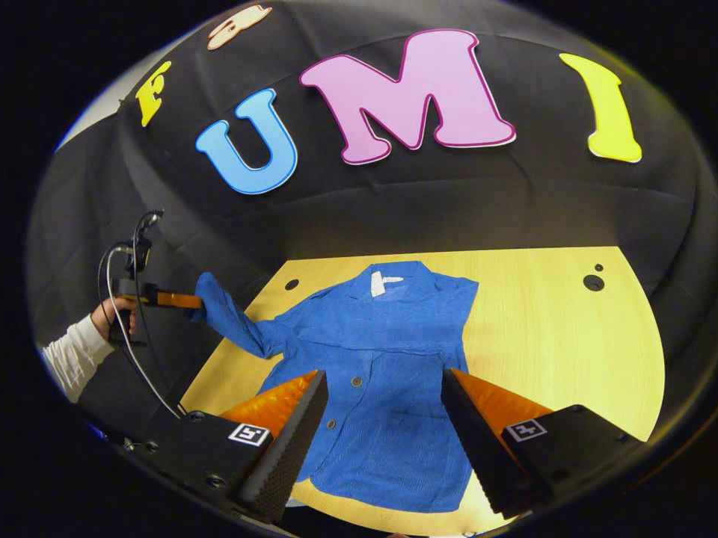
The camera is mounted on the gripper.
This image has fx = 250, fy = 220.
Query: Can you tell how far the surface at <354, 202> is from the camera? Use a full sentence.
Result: The surface at <354, 202> sits 58.6cm from the camera.
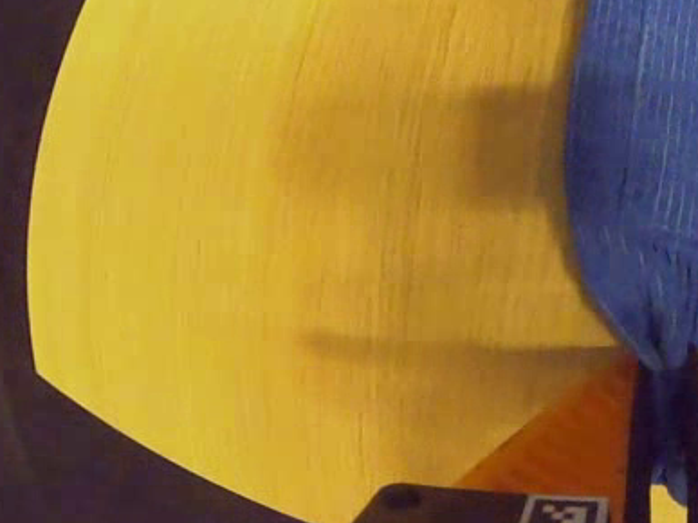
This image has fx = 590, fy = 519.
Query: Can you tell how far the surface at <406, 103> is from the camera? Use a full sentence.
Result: The surface at <406, 103> sits 17.7cm from the camera.
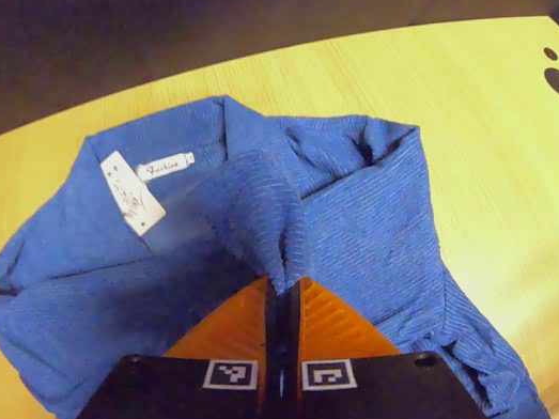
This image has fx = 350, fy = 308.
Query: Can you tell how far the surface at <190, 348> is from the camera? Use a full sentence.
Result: The surface at <190, 348> sits 9.7cm from the camera.
